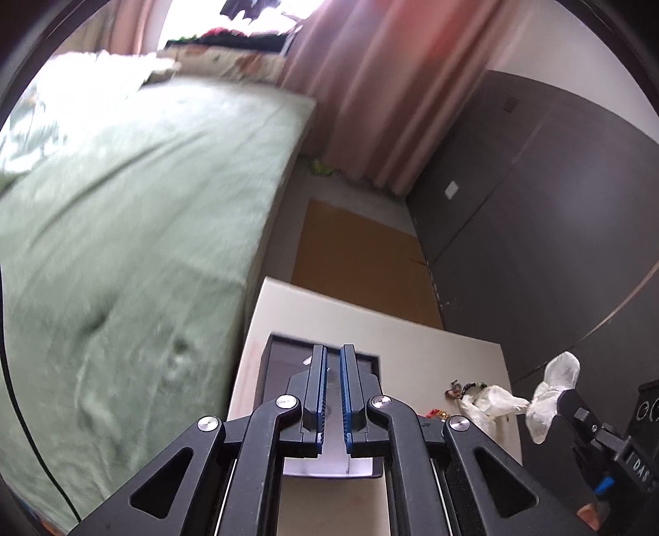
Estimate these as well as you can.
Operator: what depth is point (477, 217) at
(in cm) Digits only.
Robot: 96.6
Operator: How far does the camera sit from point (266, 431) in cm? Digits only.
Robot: 6.5
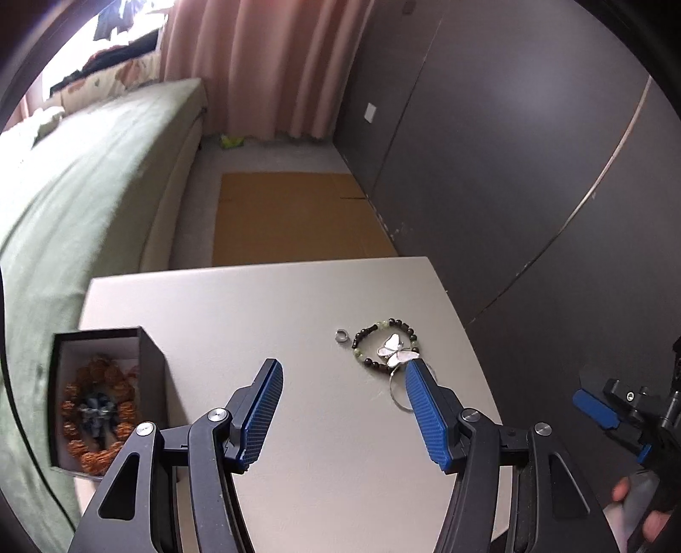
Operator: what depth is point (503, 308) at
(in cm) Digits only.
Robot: 56.6
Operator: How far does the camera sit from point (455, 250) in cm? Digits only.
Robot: 70.8
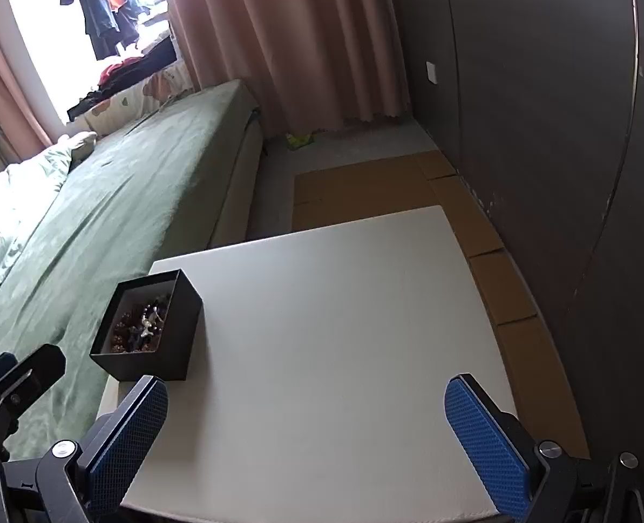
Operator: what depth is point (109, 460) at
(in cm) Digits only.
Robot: 6.0
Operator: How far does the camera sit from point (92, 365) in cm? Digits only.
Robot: 35.6
